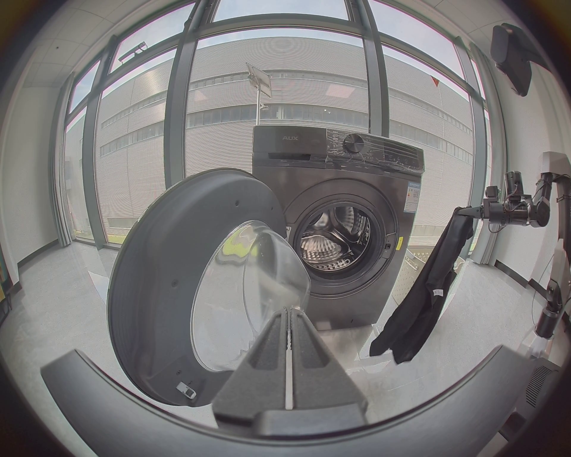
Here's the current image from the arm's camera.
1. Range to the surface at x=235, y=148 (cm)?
98.7cm
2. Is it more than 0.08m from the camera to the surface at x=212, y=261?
yes
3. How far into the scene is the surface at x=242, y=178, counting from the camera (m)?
0.211m
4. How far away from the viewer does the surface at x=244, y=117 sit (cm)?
91.3cm
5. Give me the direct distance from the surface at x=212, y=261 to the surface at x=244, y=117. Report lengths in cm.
111.6cm
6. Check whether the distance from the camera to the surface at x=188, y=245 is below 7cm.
no
